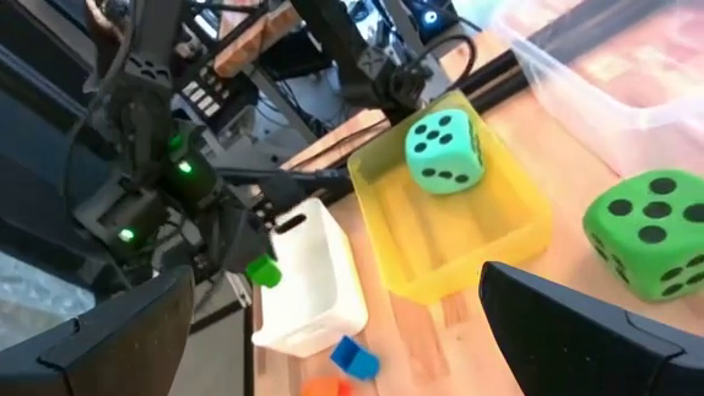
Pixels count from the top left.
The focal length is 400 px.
[INFO] tool tip to the green block @ 645,216 (centimeters): 32.9
